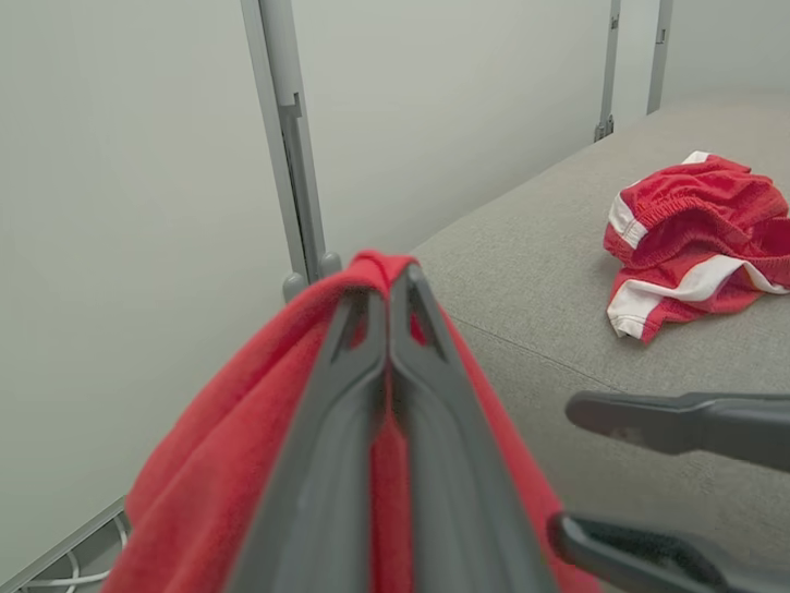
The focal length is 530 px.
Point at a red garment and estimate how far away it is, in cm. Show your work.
Position in the image: (708, 244)
Edges: (677, 166), (723, 312)
Size in the image = √((723 − 677)² + (312 − 166)²) = 153 px
Actual size ≈ 13.3 cm
Depth = focal length × actual size ÷ size in the image = 530 × 13.3 ÷ 153 = 46.1 cm
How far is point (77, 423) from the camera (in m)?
0.606
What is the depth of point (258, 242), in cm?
75.2
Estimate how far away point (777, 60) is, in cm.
115.9
